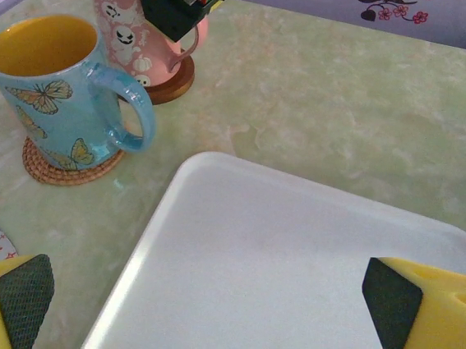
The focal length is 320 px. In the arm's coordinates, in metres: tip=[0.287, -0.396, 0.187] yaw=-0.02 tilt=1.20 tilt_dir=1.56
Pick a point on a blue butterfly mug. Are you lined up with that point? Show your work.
Blue butterfly mug: pixel (63, 94)
Where the gripper would land, going straight down: (206, 345)
Gap right in the image ≈ -0.106 m
Gap up in the image ≈ 0.140 m
Image right, in the arm's axes = (cos(yaw), sin(yaw)) = (cos(-0.02), sin(-0.02)) = (1.000, -0.020)
Image up, in the arm's axes = (-sin(yaw), cos(yaw)) = (0.020, 1.000)
Move = gap right × image right + gap up × image up = -0.106 × (1.000, -0.020) + 0.140 × (0.020, 1.000) = (-0.103, 0.142) m
Goal = tip + move = (0.287, -0.396) + (-0.103, 0.142) = (0.184, -0.254) m
Distance to move = √((-0.103)² + 0.142²) = 0.175 m
Lined up (within 0.02 m)? 0.175 ≥ 0.02, so no
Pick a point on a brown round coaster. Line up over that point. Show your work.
Brown round coaster: pixel (177, 86)
Where the gripper would land, going straight down: (206, 345)
Gap right in the image ≈ -0.038 m
Gap up in the image ≈ 0.259 m
Image right, in the arm's axes = (cos(yaw), sin(yaw)) = (cos(-0.02), sin(-0.02)) = (1.000, -0.020)
Image up, in the arm's axes = (-sin(yaw), cos(yaw)) = (0.020, 1.000)
Move = gap right × image right + gap up × image up = -0.038 × (1.000, -0.020) + 0.259 × (0.020, 1.000) = (-0.033, 0.260) m
Goal = tip + move = (0.287, -0.396) + (-0.033, 0.260) = (0.254, -0.136) m
Distance to move = √((-0.033)² + 0.260²) = 0.262 m
Lined up already (within 0.02 m)? 0.262 ≥ 0.02, so no
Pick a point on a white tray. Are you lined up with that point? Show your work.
White tray: pixel (269, 259)
Where the gripper would land, going straight down: (206, 345)
Gap right in the image ≈ 0.050 m
Gap up in the image ≈ 0.062 m
Image right, in the arm's axes = (cos(yaw), sin(yaw)) = (cos(-0.02), sin(-0.02)) = (1.000, -0.020)
Image up, in the arm's axes = (-sin(yaw), cos(yaw)) = (0.020, 1.000)
Move = gap right × image right + gap up × image up = 0.050 × (1.000, -0.020) + 0.062 × (0.020, 1.000) = (0.051, 0.061) m
Goal = tip + move = (0.287, -0.396) + (0.051, 0.061) = (0.338, -0.335) m
Distance to move = √(0.051² + 0.061²) = 0.080 m
Lined up (within 0.02 m)? 0.080 ≥ 0.02, so no
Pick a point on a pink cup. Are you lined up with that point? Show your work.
Pink cup: pixel (133, 40)
Where the gripper would land, going straight down: (206, 345)
Gap right in the image ≈ -0.077 m
Gap up in the image ≈ 0.251 m
Image right, in the arm's axes = (cos(yaw), sin(yaw)) = (cos(-0.02), sin(-0.02)) = (1.000, -0.020)
Image up, in the arm's axes = (-sin(yaw), cos(yaw)) = (0.020, 1.000)
Move = gap right × image right + gap up × image up = -0.077 × (1.000, -0.020) + 0.251 × (0.020, 1.000) = (-0.072, 0.253) m
Goal = tip + move = (0.287, -0.396) + (-0.072, 0.253) = (0.215, -0.143) m
Distance to move = √((-0.072)² + 0.253²) = 0.263 m
Lined up (within 0.02 m)? 0.263 ≥ 0.02, so no
